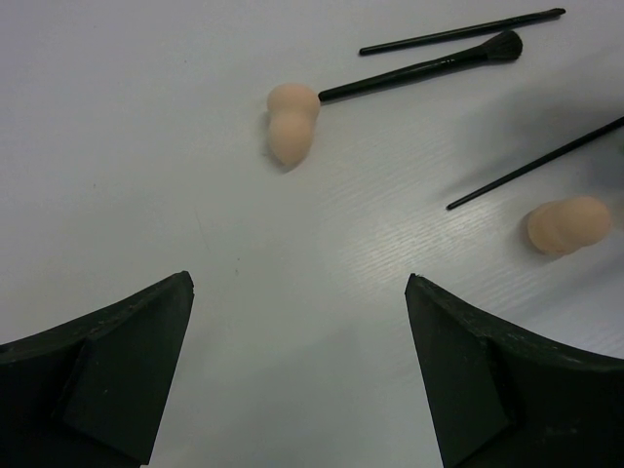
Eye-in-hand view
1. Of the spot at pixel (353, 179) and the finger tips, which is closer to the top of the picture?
The spot at pixel (353, 179) is closer to the top edge than the finger tips.
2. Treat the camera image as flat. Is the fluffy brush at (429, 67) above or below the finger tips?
The fluffy brush at (429, 67) appears above the finger tips in the camera image.
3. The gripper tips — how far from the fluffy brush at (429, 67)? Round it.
The fluffy brush at (429, 67) is 24 centimeters away.
